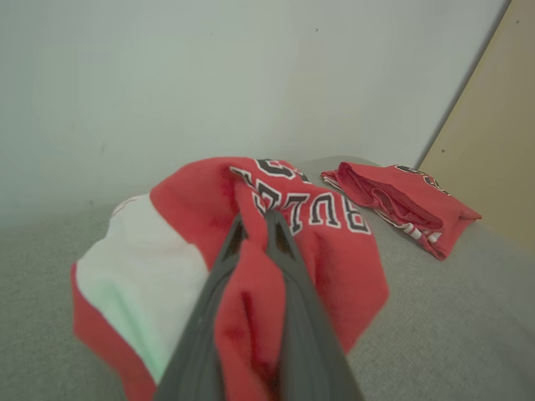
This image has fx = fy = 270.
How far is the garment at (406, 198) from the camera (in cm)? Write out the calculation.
True size ≈ 17.1 cm
Edges: (354, 163), (460, 234)
Size in the image = √((460 − 354)² + (234 − 163)²) = 128 px
Depth = focal length × true size / size in the image = 270 × 17.1 / 128 = 36.1 cm
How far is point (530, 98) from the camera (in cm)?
84.3
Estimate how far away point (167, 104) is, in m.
0.41
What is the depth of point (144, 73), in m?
0.37
